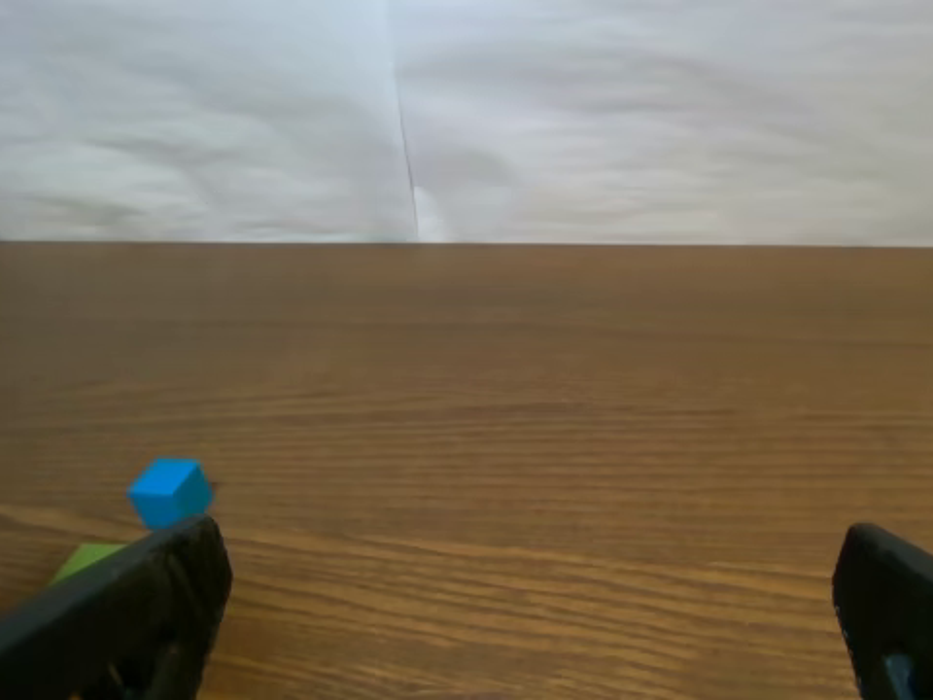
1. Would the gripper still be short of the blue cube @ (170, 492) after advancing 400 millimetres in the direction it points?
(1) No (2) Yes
1
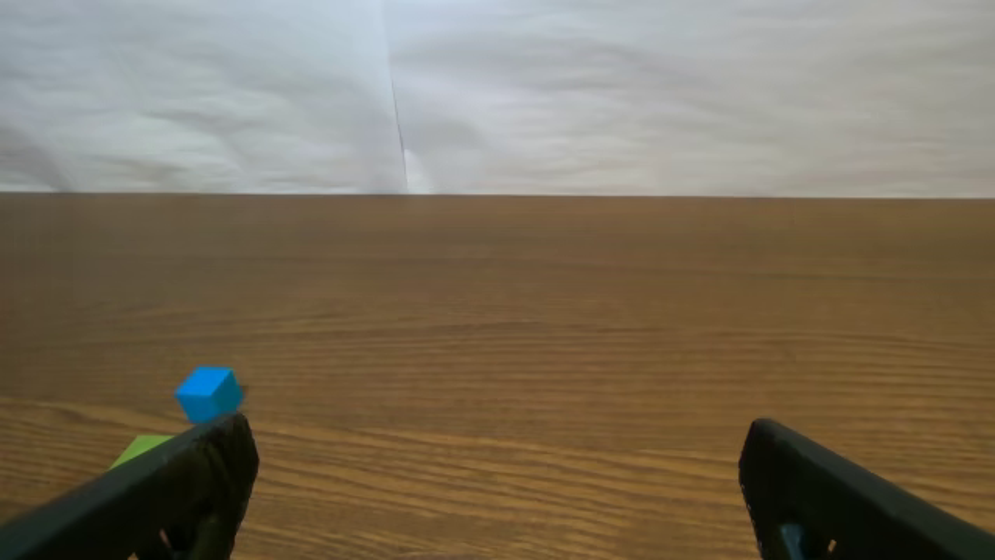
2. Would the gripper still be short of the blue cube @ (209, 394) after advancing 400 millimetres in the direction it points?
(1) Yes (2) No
2
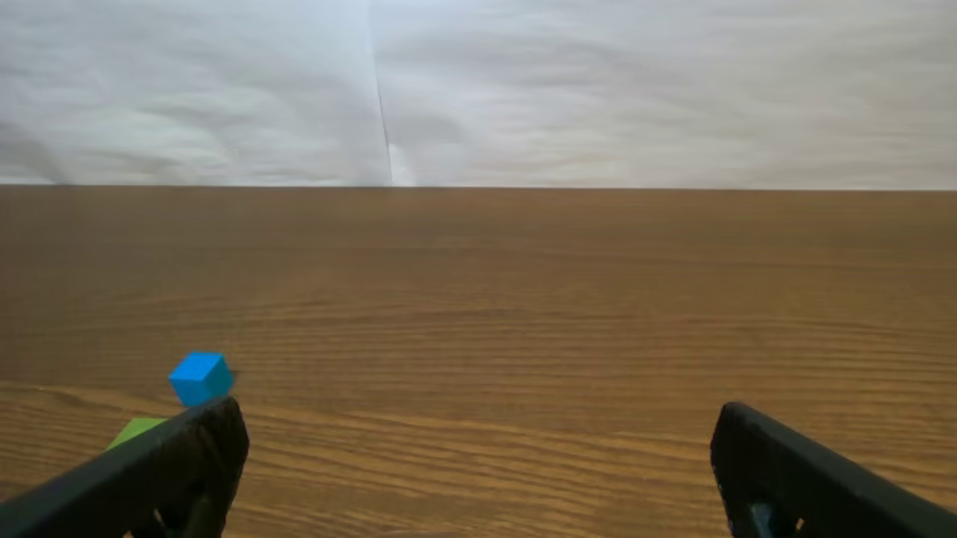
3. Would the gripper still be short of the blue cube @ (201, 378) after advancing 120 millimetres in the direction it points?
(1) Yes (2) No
1
